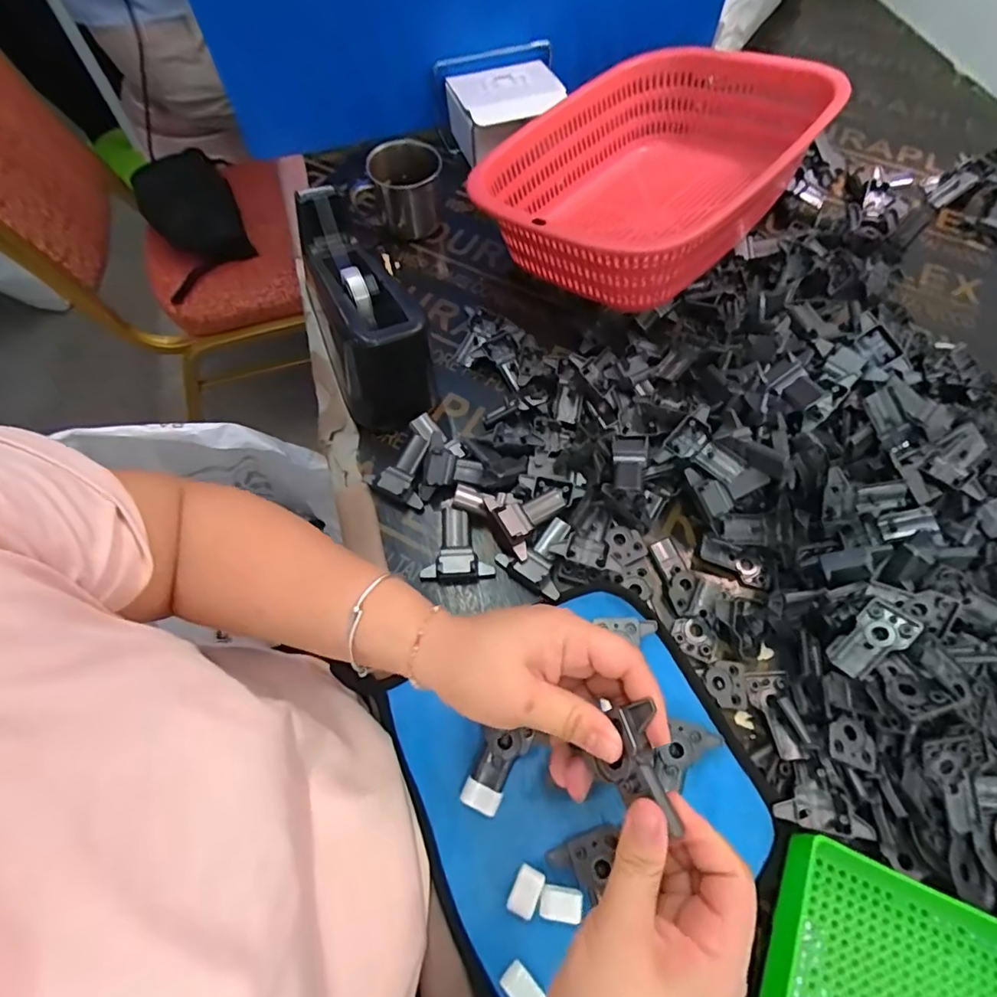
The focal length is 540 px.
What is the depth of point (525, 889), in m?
0.337
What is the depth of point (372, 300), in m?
0.447
